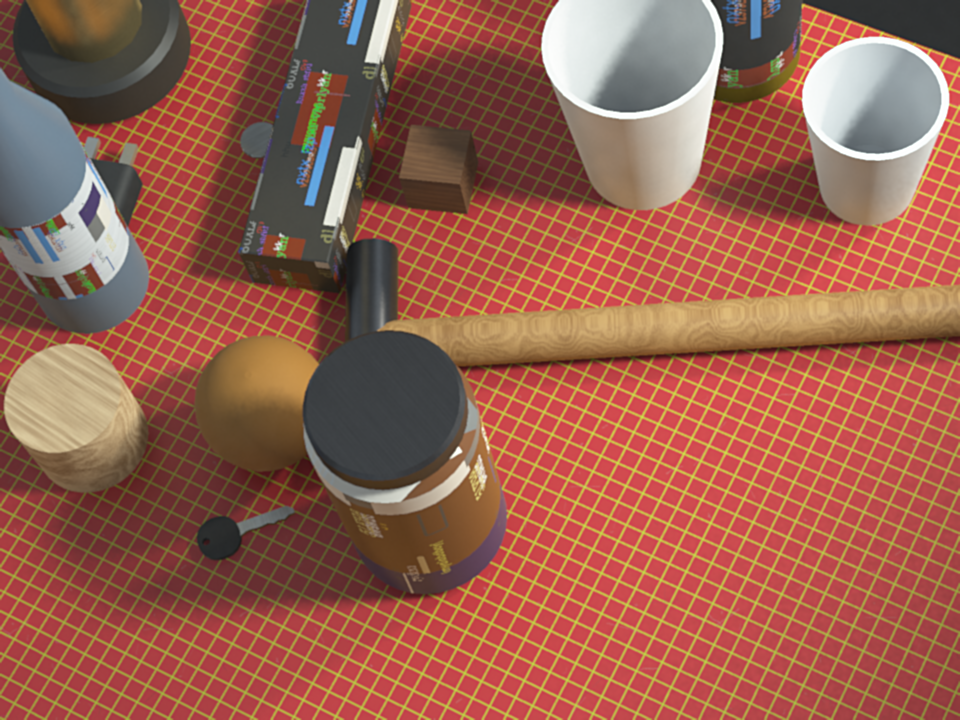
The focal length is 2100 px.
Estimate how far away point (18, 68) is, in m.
1.175
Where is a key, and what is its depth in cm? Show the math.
Location: (233, 532)
Opposite edges: (199, 548), (281, 507)
Size in the image = √((281 - 199)² + (548 - 507)²) = 92 px
Physical size ≈ 4.5 cm
Depth = focal length × physical size / size in the image = 2100 × 4.5 / 92 = 102.7 cm
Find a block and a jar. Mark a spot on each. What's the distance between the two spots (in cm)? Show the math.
Block: at (439, 169), depth ≈ 107.7 cm
Jar: at (405, 460), depth ≈ 88.5 cm
Difference across the image ≈ 14.0 cm
Depth difference = 107.7 - 88.5 = 19.2 cm
Total distance = √(difference across the image² + depth difference²) = √(14.0² + 19.2²) = 23.8 cm
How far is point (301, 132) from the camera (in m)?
1.092
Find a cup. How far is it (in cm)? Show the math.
Location: (873, 118)
Opposite edges: (830, 209), (899, 41)
Size in the image = √((899 - 830)² + (209 - 41)²) = 182 px
Physical size ≈ 9.4 cm
Depth = focal length × physical size / size in the image = 2100 × 9.4 / 182 = 108.5 cm
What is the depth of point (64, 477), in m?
1.042
